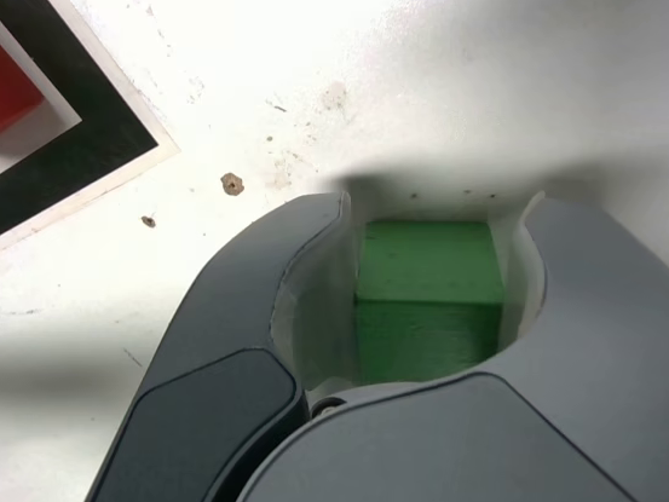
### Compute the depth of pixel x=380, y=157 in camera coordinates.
145 mm.

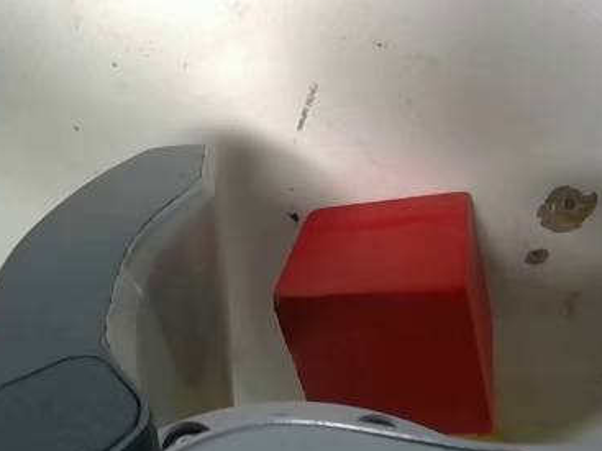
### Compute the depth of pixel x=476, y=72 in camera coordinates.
145 mm.

